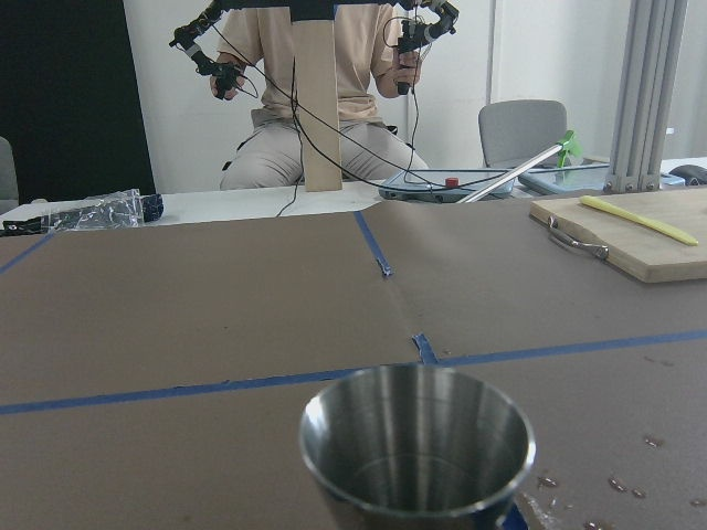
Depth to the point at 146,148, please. I'd say 2313mm.
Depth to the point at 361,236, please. I'd say 601mm.
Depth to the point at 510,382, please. I'd say 318mm.
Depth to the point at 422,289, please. I'd say 454mm.
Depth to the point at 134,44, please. I'd say 2229mm.
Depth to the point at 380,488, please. I'd say 125mm.
